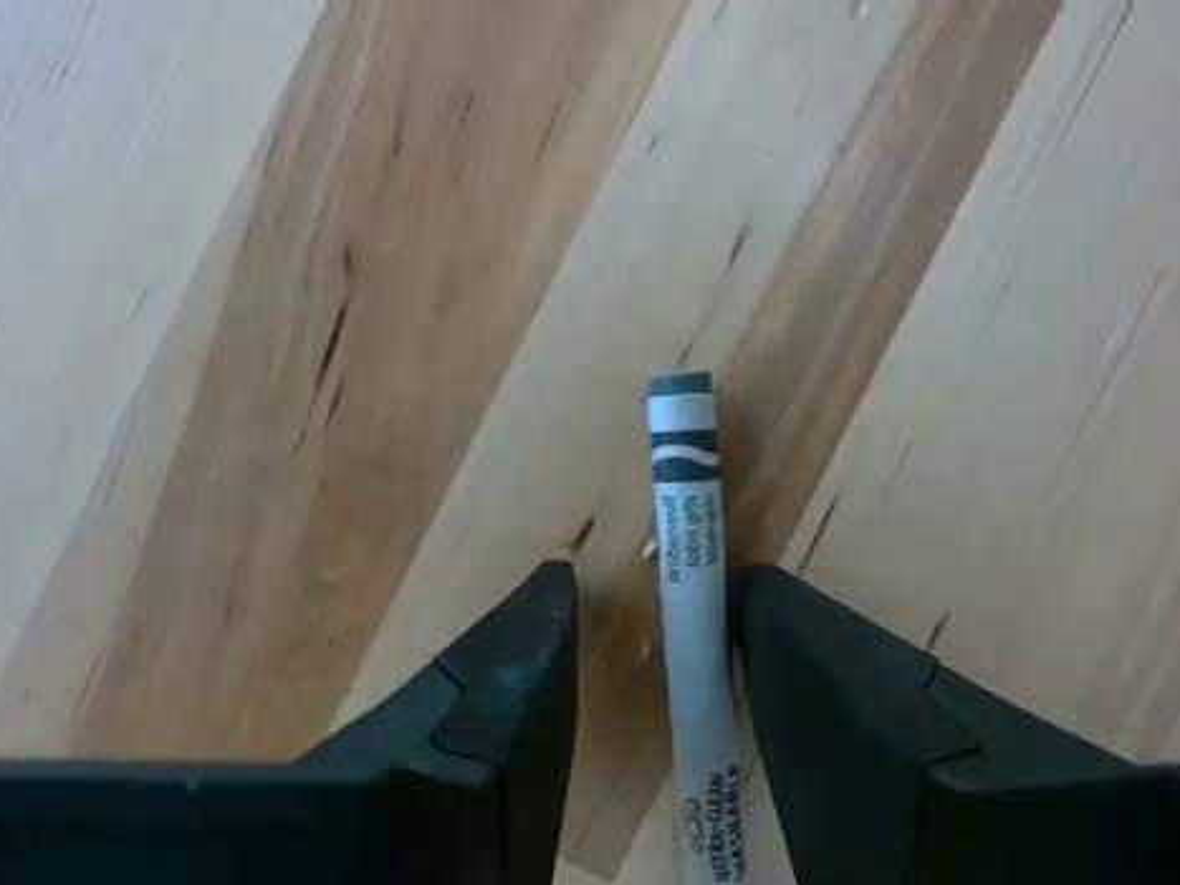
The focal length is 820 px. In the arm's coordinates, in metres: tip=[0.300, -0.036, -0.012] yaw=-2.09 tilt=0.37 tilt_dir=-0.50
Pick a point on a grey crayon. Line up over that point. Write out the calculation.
Grey crayon: at (691, 582)
Going straight down, the gripper lands at: (672, 604)
Gap right in the image ≈ 0.002 m
Gap up in the image ≈ 0.003 m
Image right, in the arm's axes = (cos(yaw), sin(yaw)) = (cos(-2.09), sin(-2.09)) = (-0.496, -0.868)
Image up, in the arm's axes = (-sin(yaw), cos(yaw)) = (0.868, -0.496)
Move = gap right × image right + gap up × image up = 0.002 × (-0.496, -0.868) + 0.003 × (0.868, -0.496) = (0.002, -0.003) m
Target = tip + move = (0.300, -0.036) + (0.002, -0.003) = (0.302, -0.039) m
Length of the move = √(0.002² + (-0.003)²) = 0.004 m
Lined up already (within 0.02 m)? 0.004 < 0.02, so yes
